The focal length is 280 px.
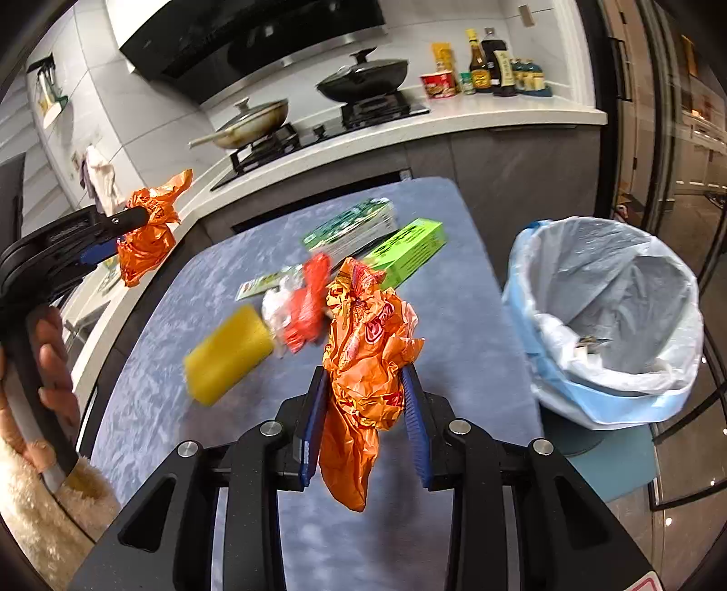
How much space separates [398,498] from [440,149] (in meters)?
0.74

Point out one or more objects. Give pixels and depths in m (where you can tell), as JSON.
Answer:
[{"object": "lime green box", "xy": [409, 250], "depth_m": 0.300}, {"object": "green tube packet", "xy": [266, 284]}, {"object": "yellow sponge", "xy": [227, 355], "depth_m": 0.283}, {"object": "clear wrapper", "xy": [275, 305]}, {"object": "red bag", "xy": [307, 305], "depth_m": 0.276}, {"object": "dark green carton", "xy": [355, 225], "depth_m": 0.338}]

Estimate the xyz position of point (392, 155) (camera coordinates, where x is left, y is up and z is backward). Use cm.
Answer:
(-7.0, 39.0, -65.5)

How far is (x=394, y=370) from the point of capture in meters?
0.12

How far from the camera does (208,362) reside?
0.28 meters

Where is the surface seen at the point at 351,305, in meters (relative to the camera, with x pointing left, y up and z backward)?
(0.006, 0.000, -0.130)

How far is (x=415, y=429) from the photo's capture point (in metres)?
0.08

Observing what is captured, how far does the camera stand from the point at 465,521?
44 mm

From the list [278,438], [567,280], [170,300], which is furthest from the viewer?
[170,300]

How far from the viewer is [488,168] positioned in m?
0.66

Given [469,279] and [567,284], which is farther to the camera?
[567,284]

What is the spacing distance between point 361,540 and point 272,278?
333mm

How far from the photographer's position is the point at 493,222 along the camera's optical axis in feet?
2.57

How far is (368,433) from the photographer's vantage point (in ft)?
0.34

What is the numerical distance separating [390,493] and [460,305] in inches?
7.09

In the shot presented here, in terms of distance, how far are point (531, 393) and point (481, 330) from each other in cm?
7.4

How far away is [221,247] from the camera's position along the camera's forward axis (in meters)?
0.60

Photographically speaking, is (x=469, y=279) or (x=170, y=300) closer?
(x=469, y=279)
